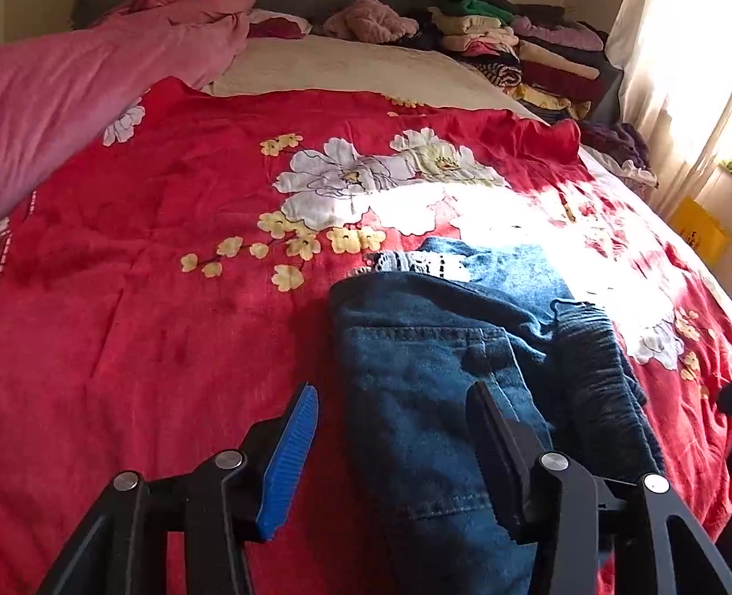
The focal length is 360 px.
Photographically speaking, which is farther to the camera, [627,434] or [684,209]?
[684,209]

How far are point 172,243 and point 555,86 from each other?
6.324ft

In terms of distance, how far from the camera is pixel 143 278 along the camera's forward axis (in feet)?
0.739

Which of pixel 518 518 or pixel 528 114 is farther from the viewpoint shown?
pixel 528 114

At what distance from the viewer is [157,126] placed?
0.416 metres

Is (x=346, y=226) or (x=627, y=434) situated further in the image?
(x=346, y=226)

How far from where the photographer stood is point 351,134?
1.293 ft

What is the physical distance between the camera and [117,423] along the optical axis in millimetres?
153

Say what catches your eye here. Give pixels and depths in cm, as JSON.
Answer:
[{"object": "red floral blanket", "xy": [126, 341], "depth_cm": 18.8}]

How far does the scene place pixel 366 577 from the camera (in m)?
0.128

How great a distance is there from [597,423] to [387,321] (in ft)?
0.391

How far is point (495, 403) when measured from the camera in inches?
3.82

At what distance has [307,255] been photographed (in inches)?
10.15

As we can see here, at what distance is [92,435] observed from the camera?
144 mm

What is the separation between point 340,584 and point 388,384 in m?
0.099

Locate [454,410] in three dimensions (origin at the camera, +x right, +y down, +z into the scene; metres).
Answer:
(0.040, 0.051, 0.155)

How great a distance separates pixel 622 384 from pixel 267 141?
1.179 ft

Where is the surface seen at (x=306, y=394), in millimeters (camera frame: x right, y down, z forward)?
(-20, 31, 114)
